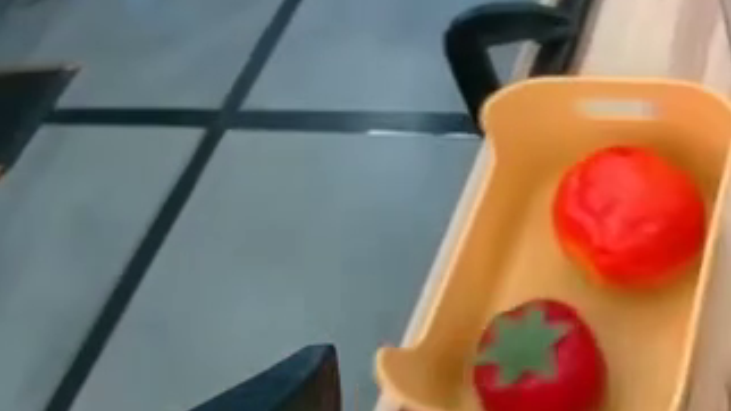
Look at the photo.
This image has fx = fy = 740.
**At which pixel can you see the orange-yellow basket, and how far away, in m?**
<446, 298>, 0.39 meters

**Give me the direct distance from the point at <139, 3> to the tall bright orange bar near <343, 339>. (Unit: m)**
The camera can't see the tall bright orange bar from here.

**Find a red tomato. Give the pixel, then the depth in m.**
<539, 366>, 0.33 meters

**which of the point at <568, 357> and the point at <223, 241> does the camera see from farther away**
That would be the point at <223, 241>.

